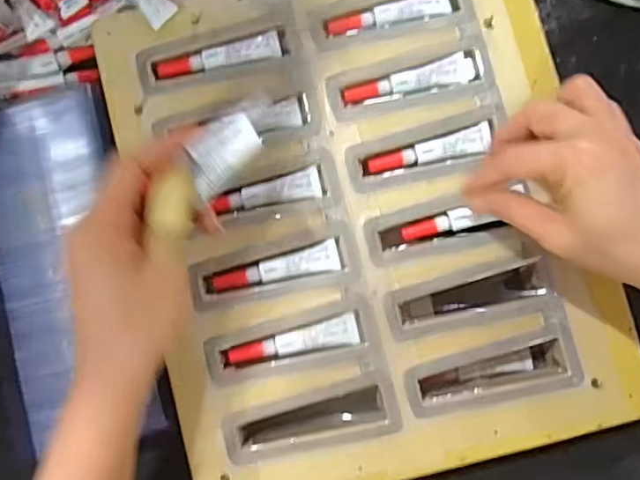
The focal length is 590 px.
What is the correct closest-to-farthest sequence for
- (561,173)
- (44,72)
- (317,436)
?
(561,173)
(317,436)
(44,72)

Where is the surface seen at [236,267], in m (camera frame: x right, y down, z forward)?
(-0.055, 0.018, 0.383)

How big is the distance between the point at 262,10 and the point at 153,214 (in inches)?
7.54

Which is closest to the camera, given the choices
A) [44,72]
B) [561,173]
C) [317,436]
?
[561,173]

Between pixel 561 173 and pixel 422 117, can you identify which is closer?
pixel 561 173

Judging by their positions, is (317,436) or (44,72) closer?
(317,436)

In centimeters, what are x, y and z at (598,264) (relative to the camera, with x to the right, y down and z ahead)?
(14.7, 1.3, 31.4)

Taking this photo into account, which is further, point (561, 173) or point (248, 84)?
point (248, 84)

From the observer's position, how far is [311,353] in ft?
1.24

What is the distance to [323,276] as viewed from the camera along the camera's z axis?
38.2cm

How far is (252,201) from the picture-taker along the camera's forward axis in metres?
0.39

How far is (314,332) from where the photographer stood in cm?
37.7

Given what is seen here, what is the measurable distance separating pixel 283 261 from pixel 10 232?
19.0 centimetres

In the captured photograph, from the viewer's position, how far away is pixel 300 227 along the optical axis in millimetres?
382

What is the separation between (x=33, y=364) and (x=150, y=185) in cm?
19.3

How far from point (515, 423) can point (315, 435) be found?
0.13 meters

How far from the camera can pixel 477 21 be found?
39.9 centimetres

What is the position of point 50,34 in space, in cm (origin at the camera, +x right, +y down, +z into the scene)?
(-18.9, -14.4, 40.9)

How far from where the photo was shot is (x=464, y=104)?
395 mm

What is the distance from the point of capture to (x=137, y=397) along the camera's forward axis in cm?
28.9

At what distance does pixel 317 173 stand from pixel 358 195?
0.03 m

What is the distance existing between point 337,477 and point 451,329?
0.388ft

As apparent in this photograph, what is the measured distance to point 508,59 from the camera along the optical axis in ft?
1.30
